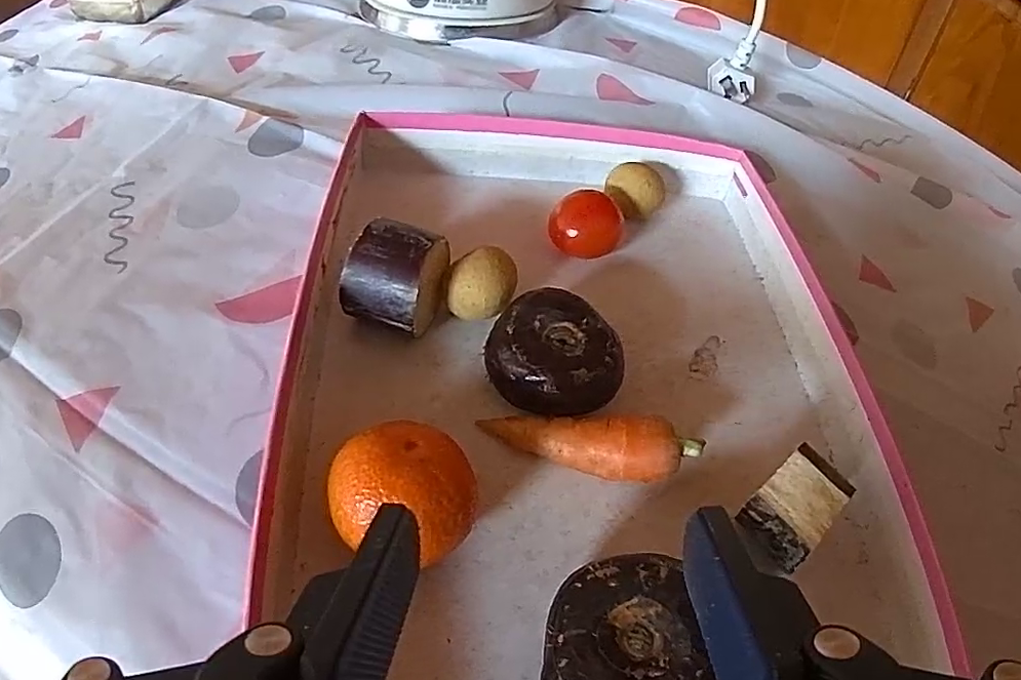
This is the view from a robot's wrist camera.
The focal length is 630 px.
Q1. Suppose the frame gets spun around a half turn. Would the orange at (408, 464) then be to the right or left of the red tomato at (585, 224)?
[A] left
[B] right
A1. B

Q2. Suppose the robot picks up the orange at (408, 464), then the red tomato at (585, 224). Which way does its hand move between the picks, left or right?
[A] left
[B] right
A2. B

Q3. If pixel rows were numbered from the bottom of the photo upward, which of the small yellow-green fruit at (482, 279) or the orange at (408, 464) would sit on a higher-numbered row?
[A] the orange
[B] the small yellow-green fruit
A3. B

